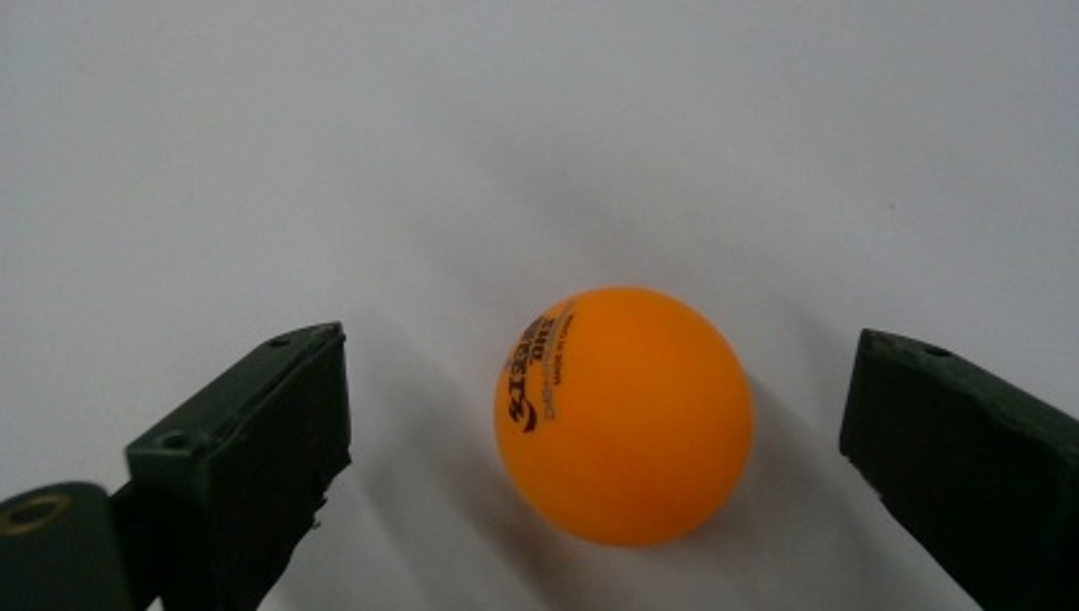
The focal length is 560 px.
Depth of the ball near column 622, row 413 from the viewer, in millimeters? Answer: Its depth is about 73 millimeters.
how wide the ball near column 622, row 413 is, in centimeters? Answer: Roughly 4 centimeters.
